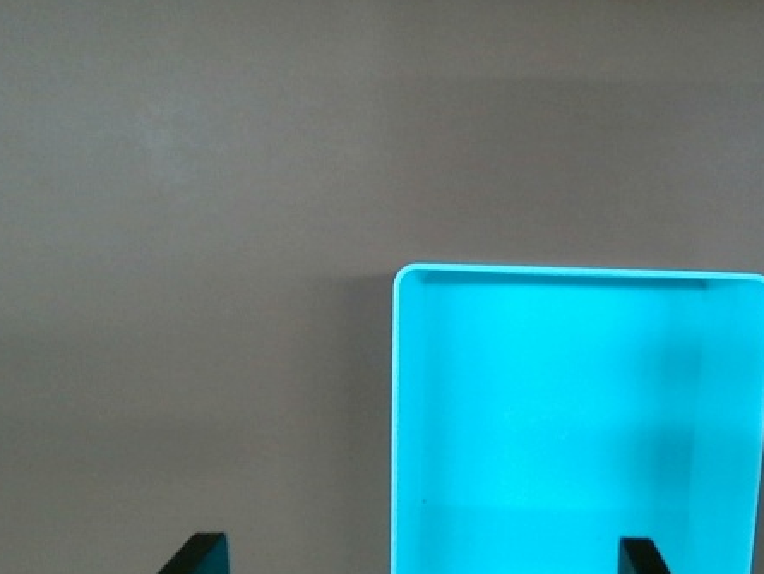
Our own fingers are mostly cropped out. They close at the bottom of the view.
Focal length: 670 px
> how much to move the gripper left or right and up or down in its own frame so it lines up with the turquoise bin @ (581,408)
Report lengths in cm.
right: 10.0 cm; down: 6.1 cm
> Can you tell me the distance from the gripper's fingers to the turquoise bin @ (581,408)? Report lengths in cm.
~37.5 cm
